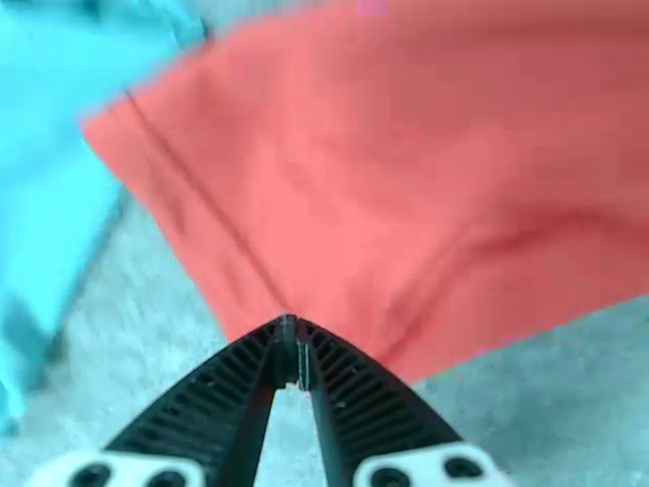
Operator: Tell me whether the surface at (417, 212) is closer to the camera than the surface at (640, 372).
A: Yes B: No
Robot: A
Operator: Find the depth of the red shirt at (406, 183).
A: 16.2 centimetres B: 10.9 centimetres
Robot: A
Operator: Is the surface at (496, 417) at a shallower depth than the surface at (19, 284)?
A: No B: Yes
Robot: A
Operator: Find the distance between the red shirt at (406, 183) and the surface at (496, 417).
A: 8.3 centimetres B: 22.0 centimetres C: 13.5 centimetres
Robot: C
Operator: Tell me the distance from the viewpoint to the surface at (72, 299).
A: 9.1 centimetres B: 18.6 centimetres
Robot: B
